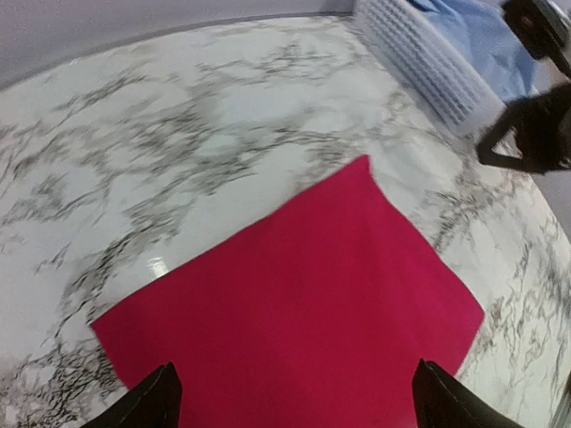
<question>From where this photo was taken, how far away is pixel (360, 203) (cm)? Round it. Digits only.</question>
<answer>29</answer>
<question>Which has the larger depth value, pixel (560, 246) or pixel (225, 334)?</question>
<answer>pixel (560, 246)</answer>
<question>Say the depth of pixel (358, 46). In cm, please. Round it. Digits only.</question>
<answer>44</answer>
<question>Assess if pixel (94, 341) is at a larger distance from the camera than pixel (499, 178). Answer yes or no.</question>
<answer>No</answer>
<question>What's the camera's distance to pixel (151, 255) (cm)? Round it. Digits only.</question>
<answer>22</answer>
<question>How far is pixel (151, 255) located from pixel (358, 46) (cm)? Round it. Digits only.</question>
<answer>42</answer>
<question>Estimate the distance that separates pixel (225, 334) and pixel (499, 178). In cm, please. Round it. Digits only.</question>
<answer>46</answer>
<question>Work out how far pixel (360, 203) is from pixel (560, 246). In cm, please. Round it. Digits only.</question>
<answer>45</answer>
